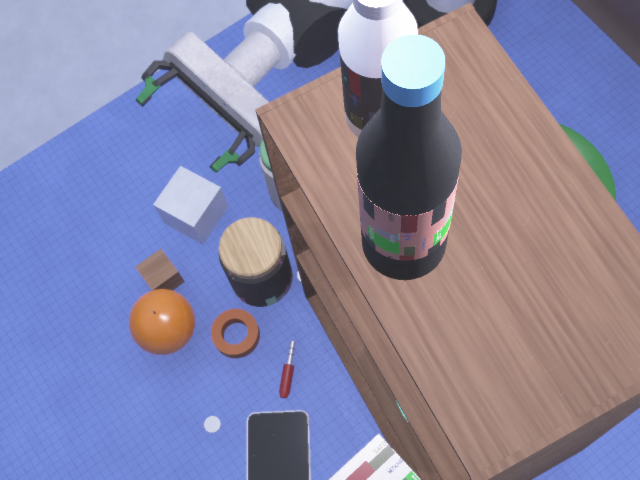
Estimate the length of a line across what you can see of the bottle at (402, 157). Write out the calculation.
Real size ≈ 5.8 cm
Edges: (356, 157), (461, 157)
Apparent size = 461 − 356 = 105 px
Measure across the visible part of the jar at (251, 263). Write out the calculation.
Real size ≈ 7.4 cm
Edges: (224, 272), (286, 252)
Apparent size = √((286 − 224)² + (272 − 252)²) = 65 px
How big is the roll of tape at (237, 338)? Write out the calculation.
Real size ≈ 6.1 cm
Edges: (224, 311), (246, 355)
Apparent size = √((246 − 224)² + (355 − 311)²) = 49 px
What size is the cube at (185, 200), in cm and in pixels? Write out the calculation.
Real size ≈ 8.0 cm
Edges: (165, 187), (217, 222)
Apparent size = √((217 − 165)² + (222 − 187)²) = 63 px
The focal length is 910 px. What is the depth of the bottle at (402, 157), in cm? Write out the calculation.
Depth = focal length × real size ÷ apparent size = 910 × 5.8 ÷ 105 = 50.3 cm
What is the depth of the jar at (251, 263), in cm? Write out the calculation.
Depth = focal length × real size ÷ apparent size = 910 × 7.4 ÷ 65 = 103.6 cm
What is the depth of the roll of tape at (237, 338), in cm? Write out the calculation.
Depth = focal length × real size ÷ apparent size = 910 × 6.1 ÷ 49 = 113.3 cm
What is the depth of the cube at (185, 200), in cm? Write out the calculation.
Depth = focal length × real size ÷ apparent size = 910 × 8.0 ÷ 63 = 115.6 cm
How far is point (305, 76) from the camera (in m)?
1.23
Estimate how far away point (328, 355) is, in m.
1.09
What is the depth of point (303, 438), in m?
1.05
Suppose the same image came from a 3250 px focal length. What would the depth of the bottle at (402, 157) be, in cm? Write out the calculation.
Depth = focal length × real size ÷ apparent size = 3250 × 5.8 ÷ 105 = 179.5 cm
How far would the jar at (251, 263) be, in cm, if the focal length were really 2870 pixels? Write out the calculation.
Depth = focal length × real size ÷ apparent size = 2870 × 7.4 ÷ 65 = 326.7 cm
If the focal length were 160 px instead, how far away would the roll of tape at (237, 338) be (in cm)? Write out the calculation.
Depth = focal length × real size ÷ apparent size = 160 × 6.1 ÷ 49 = 19.9 cm
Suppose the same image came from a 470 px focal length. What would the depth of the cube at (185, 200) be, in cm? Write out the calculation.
Depth = focal length × real size ÷ apparent size = 470 × 8.0 ÷ 63 = 59.7 cm
